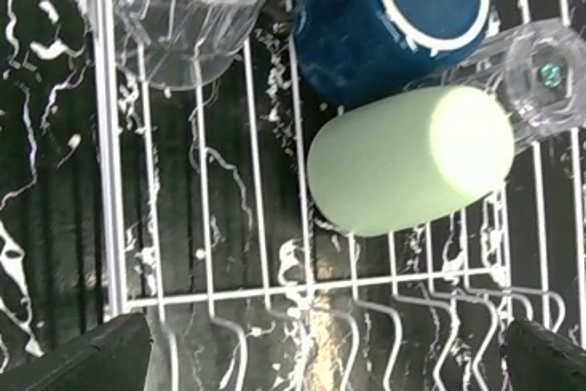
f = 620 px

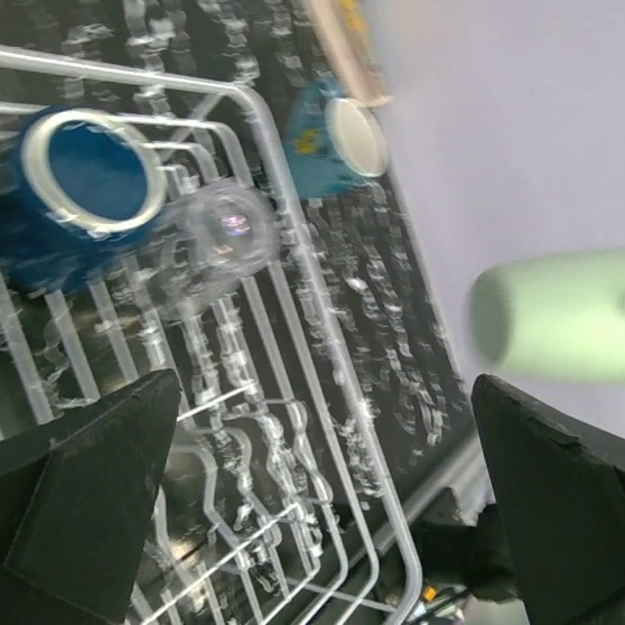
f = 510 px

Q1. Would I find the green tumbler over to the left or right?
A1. Right.

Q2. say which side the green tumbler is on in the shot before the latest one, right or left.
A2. Right.

